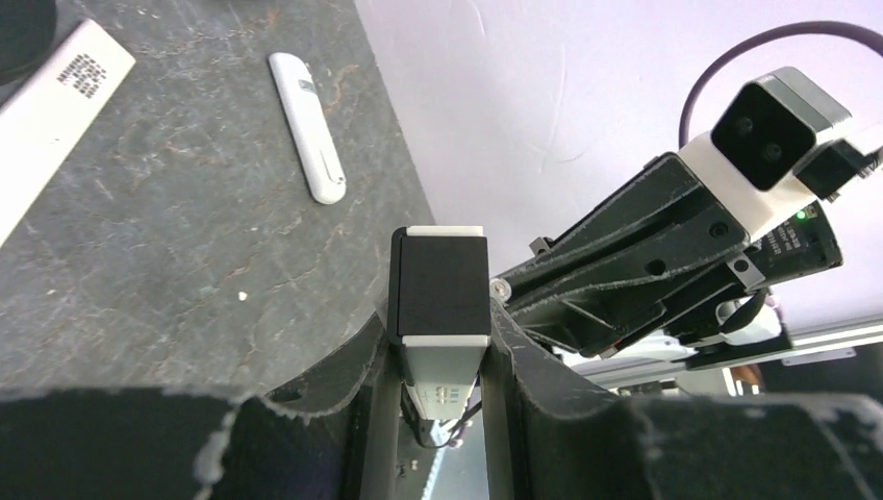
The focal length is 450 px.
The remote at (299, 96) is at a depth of 41.0 cm.
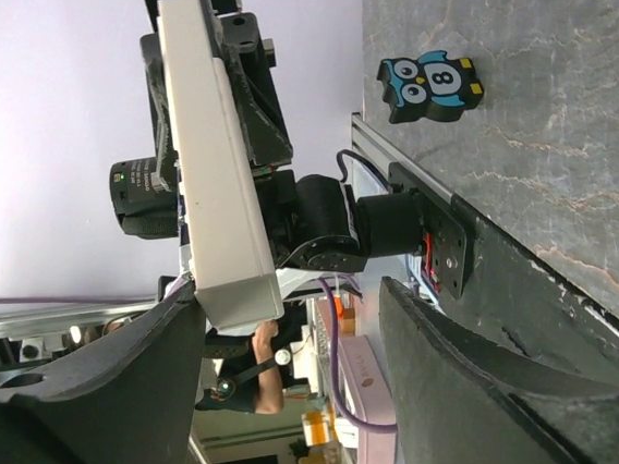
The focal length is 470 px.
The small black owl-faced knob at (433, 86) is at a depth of 34.0 cm.
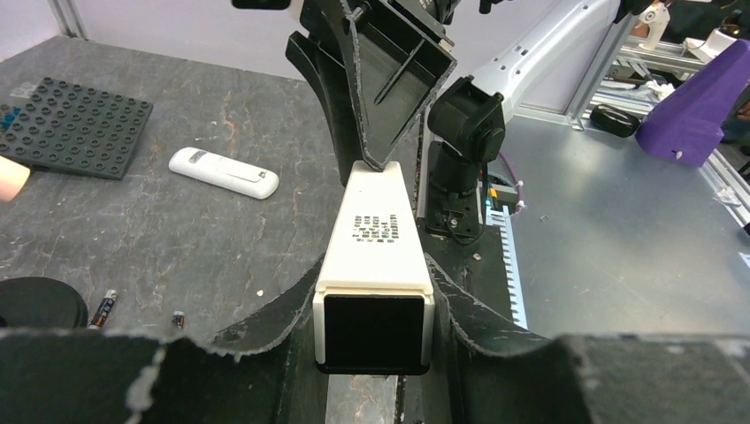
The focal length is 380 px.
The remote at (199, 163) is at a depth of 49.0 cm.
